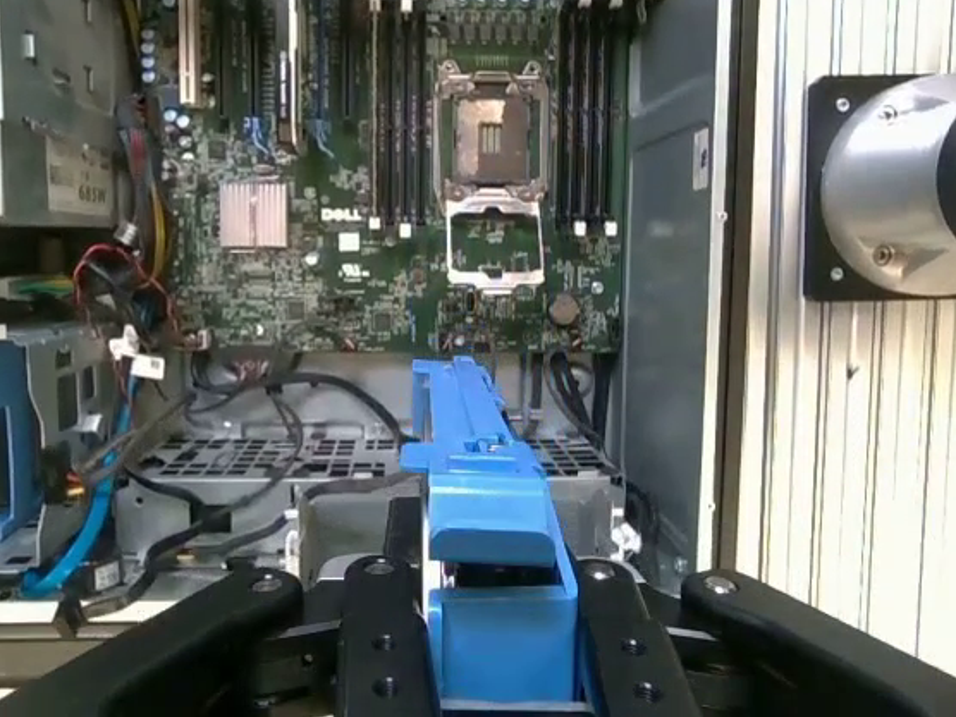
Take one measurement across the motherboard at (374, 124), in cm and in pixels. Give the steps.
Actual span: about 31.6 cm
Endpoints: (157, 124), (625, 124)
Apparent span = 625 - 157 = 468 px
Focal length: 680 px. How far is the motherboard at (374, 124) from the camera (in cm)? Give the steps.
Distance from the camera = focal length * actual span / apparent span = 680 * 31.6 / 468 = 45.9 cm
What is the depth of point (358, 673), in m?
0.083
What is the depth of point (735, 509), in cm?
33.1
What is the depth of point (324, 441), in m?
0.482
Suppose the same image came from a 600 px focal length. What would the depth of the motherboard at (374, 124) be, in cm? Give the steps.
Distance from the camera = focal length * actual span / apparent span = 600 * 31.6 / 468 = 40.5 cm
